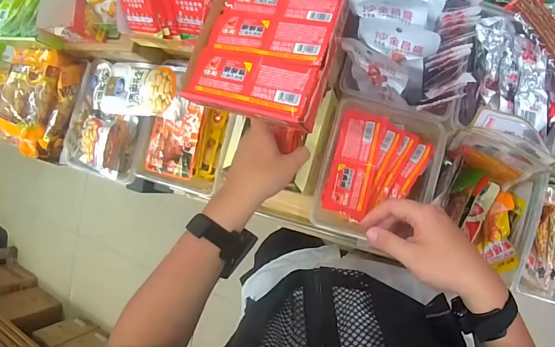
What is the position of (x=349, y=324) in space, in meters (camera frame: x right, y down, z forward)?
(0.066, 0.140, 0.330)

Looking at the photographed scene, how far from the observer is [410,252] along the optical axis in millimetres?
347

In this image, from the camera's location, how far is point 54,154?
0.63 m

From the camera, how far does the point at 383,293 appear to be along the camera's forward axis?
0.40 m

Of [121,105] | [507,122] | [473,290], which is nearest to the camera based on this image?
[473,290]

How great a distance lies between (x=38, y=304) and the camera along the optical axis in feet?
5.24

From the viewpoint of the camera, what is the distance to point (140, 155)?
1.947 ft

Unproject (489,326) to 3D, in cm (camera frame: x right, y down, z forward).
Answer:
(21.1, 14.8, 31.2)

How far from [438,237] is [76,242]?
189.1cm

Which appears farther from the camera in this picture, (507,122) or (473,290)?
(507,122)

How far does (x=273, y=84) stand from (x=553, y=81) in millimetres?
416

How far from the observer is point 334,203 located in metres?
0.52

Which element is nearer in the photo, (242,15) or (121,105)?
(242,15)

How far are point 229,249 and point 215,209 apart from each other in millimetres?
48

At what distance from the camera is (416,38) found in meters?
0.37

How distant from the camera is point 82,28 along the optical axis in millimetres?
476

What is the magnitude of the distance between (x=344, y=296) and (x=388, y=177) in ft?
0.67

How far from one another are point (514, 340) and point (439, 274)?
118 millimetres

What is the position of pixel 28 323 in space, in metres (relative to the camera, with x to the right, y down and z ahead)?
(-1.190, 0.662, 1.405)

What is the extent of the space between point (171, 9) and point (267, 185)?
259 millimetres

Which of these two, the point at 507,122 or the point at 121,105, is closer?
the point at 507,122

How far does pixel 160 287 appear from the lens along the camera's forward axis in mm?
373

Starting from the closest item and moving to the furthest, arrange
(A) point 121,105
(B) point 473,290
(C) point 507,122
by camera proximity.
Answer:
(B) point 473,290 < (C) point 507,122 < (A) point 121,105
